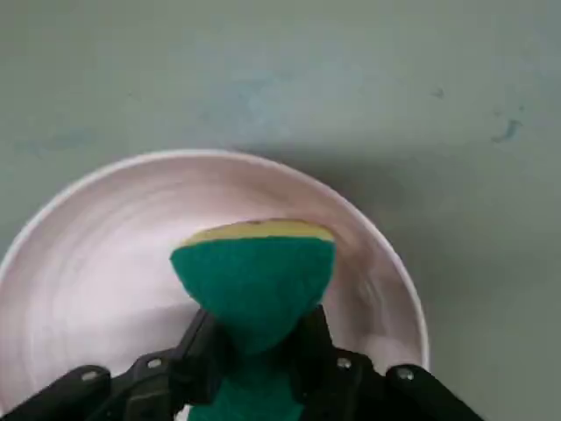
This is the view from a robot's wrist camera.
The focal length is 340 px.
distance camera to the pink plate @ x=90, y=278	17 cm
